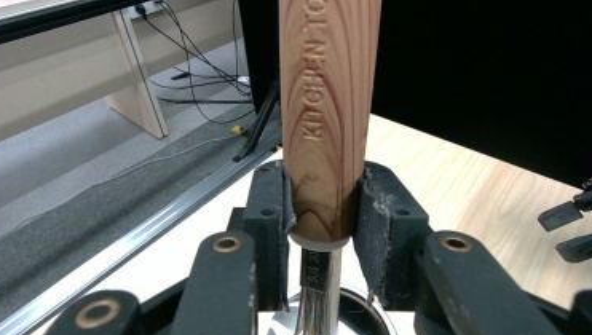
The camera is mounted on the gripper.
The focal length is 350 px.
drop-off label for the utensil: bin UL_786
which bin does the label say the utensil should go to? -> the label says it should go to bin UL_786.
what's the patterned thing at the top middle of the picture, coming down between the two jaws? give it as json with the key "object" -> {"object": "wood-look utensil handle"}
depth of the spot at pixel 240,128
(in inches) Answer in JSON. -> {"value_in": 70.6}
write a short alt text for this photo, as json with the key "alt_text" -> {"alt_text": "a black robot gripper holding a kitchen tool by its wood-grain handle over a light wooden table"}
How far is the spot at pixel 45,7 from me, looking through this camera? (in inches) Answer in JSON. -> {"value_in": 31.9}
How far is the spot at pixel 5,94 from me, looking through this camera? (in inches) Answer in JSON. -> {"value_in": 46.8}
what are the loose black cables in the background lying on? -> the black cables are lying on the grey carpeted floor.
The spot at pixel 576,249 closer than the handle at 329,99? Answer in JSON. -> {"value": false}
